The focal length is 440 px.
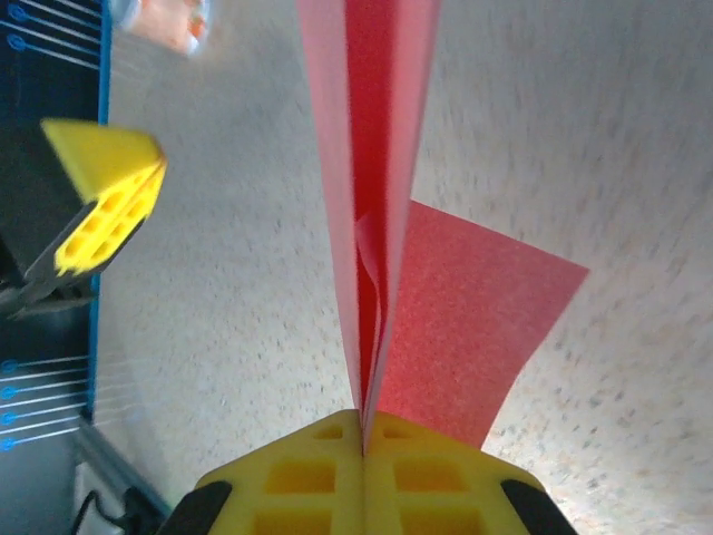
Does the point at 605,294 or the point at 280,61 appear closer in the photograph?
the point at 605,294

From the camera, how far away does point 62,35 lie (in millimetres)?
604

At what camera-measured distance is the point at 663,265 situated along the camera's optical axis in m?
0.165

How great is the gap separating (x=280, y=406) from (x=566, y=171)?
24.7 centimetres

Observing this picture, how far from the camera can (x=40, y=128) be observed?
159 millimetres

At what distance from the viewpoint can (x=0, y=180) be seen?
156 millimetres

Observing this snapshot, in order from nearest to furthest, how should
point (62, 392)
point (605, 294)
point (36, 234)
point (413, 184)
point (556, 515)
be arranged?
point (556, 515), point (36, 234), point (605, 294), point (413, 184), point (62, 392)

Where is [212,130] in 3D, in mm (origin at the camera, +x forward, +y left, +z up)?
(393, 132, 128)

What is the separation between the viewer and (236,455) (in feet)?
1.192

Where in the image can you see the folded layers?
(379, 168)

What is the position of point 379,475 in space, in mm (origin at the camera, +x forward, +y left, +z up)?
(65, -3, -30)

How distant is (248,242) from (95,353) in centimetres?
41.4

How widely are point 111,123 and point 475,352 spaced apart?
0.573 m

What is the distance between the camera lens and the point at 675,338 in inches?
6.38

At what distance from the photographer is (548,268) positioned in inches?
7.63

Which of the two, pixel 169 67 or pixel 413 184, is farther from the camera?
pixel 169 67

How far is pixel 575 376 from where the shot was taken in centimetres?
18.6

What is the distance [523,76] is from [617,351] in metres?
0.129
